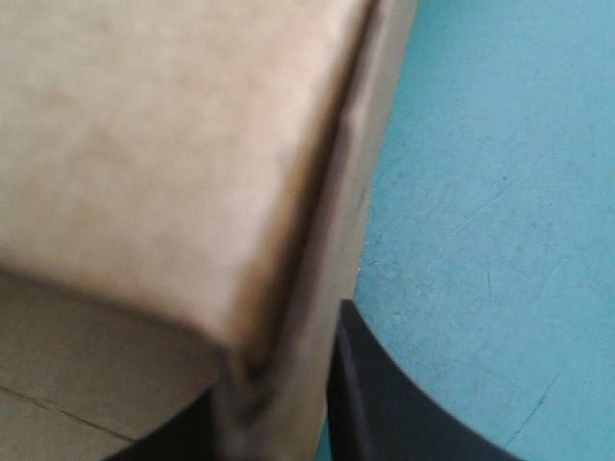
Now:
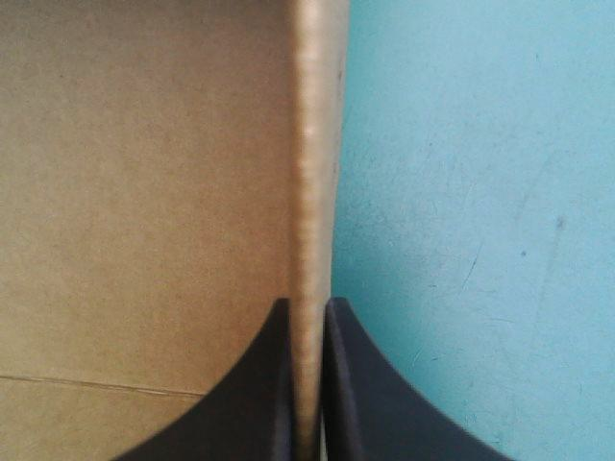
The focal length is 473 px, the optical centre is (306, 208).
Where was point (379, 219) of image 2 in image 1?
[389, 272]
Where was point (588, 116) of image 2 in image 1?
out of view
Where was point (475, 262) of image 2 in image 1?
[538, 403]
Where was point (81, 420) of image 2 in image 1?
out of view
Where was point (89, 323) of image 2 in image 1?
out of view
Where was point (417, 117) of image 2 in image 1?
[494, 134]
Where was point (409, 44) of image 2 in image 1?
[508, 30]
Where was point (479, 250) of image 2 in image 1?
[552, 382]
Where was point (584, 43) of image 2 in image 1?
out of view
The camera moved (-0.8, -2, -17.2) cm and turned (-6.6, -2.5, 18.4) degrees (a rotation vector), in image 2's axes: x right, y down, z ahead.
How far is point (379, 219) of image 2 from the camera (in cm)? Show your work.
Same point in image 1: (389, 272)
Lens distortion: small
Without the rotation = (389, 272) rotated by (6.6, 2.5, -18.4) degrees = (417, 186)
Shift in x = 417 - 379 = 38 px
Pixels from centre = 417 - 306 = 111 px
Depth = (focal length * move right - pixels from centre * move ahead) / shift = (473 * (-0.8) - 111 * (-17.2)) / 38 = (-378.4 - (-1909.2)) / 38 = 1530.8 / 38 = 40.3 cm
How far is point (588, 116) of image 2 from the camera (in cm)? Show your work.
Same point in image 1: out of view, so can't triangulate
Depth ~ 38.8 cm
